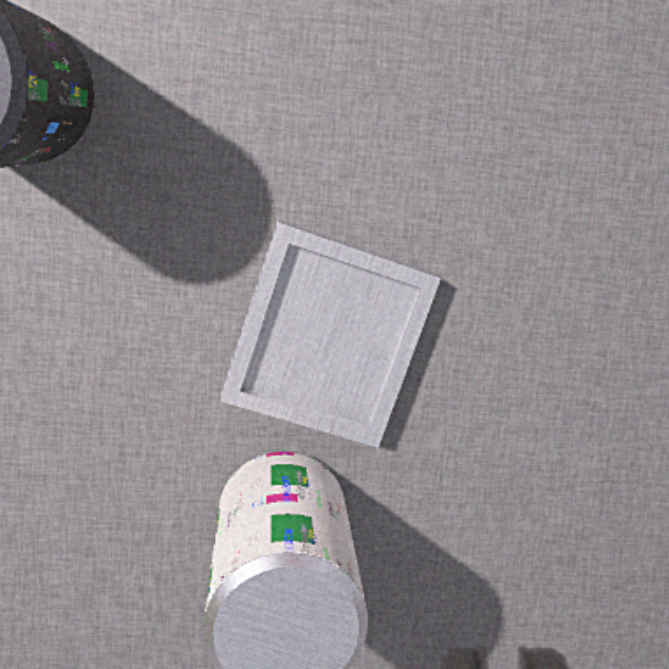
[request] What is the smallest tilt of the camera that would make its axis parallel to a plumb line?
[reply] Approximately 14°.
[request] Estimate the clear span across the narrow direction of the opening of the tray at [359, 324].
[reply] Approximately 6.8 cm.
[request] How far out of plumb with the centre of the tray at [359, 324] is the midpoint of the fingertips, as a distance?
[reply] Approximately 3.8 cm.
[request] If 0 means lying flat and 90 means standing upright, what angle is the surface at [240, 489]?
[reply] Approximately 90°.
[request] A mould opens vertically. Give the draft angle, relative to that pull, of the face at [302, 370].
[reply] Approximately 90°.
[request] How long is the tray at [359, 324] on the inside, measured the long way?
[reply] Approximately 7.7 cm.
